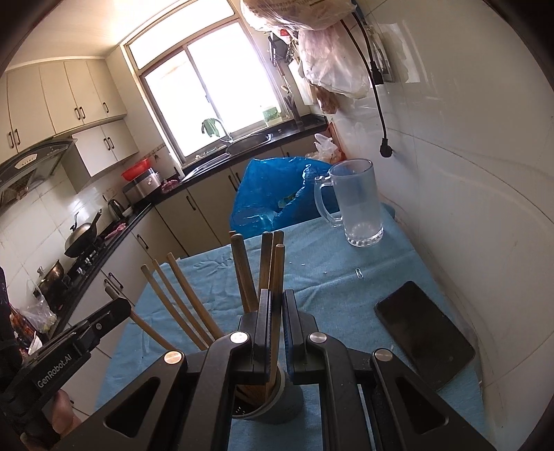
<question>What's farther from the viewpoint: the surface at (151,125) or the surface at (384,116)?</question>
<answer>The surface at (151,125).</answer>
<question>The surface at (120,295) is how far from the camera? (Unit: cm) Round it. Don't use digits.</question>
<answer>One hundred one centimetres.</answer>
<question>Measure how far the surface at (242,264) and the surface at (151,125) are from each other. (Unit: cm) Round it. Don't use digits.</question>
<answer>Two hundred twenty-one centimetres.</answer>
<question>From the camera's point of view, which is nearer: the surface at (157,237) or the surface at (180,144)?</question>
<answer>The surface at (157,237).</answer>
<question>What depth would a depth sensor at the camera report for the surface at (242,264)? (Unit: cm) Round it. Don't use digits.</question>
<answer>Twelve centimetres.</answer>
<question>What's the z-distance of the surface at (353,177) from the camera? (Unit: cm) Round it. Don't use digits.</question>
<answer>Thirty-one centimetres.</answer>
<question>Next, the distance between the surface at (384,116) and the surface at (180,144). (Unit: cm) Round it. Don't use digits.</question>
<answer>One hundred ninety-nine centimetres.</answer>
